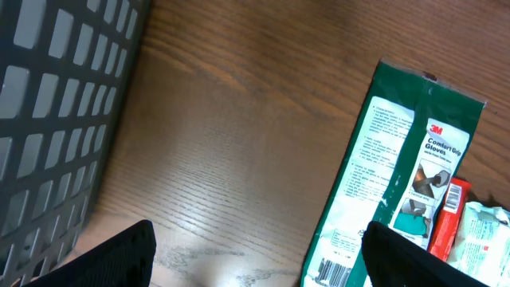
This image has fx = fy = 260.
Seen from the wrist camera, the green pack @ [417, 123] is offset from the fingertips by 18.1 cm to the right.
The in-plane displacement between the gripper axis and the grey basket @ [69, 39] amounts to 11.0 cm to the left and 6.1 cm up.
The grey basket appears at a camera distance of 15.2 cm.
